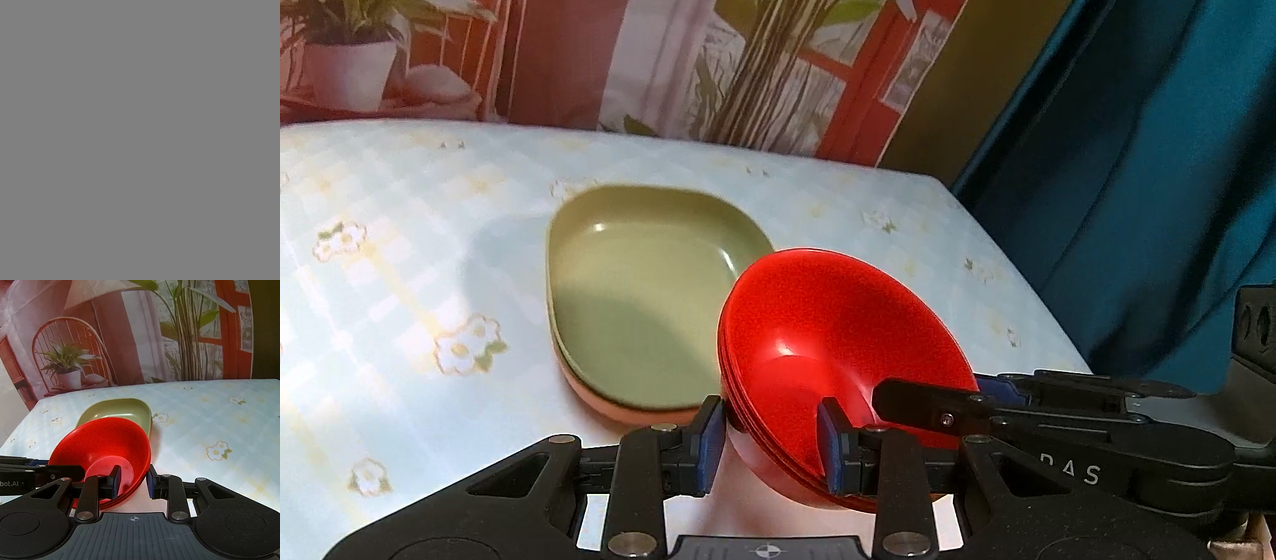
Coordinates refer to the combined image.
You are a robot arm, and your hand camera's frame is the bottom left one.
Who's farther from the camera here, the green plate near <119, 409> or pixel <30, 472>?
The green plate near <119, 409>, by depth.
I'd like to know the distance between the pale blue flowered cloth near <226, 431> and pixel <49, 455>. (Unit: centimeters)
About 38.7 cm.
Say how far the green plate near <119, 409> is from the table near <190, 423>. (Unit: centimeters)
About 15.0 cm.
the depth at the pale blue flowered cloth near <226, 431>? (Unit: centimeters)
Maybe 27.5 cm.
